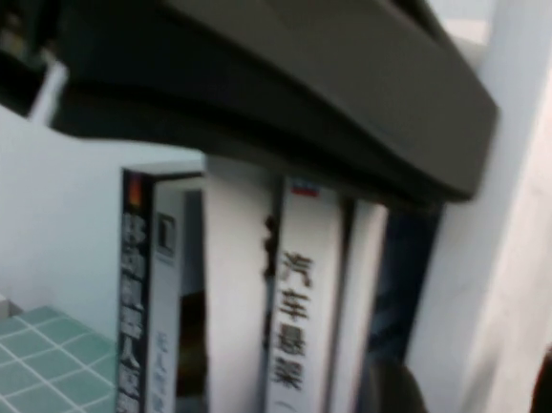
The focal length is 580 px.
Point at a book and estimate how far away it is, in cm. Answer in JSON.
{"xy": [310, 242], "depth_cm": 13.2}
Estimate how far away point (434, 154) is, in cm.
10.2
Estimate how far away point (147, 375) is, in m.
0.175
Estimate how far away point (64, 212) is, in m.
0.585
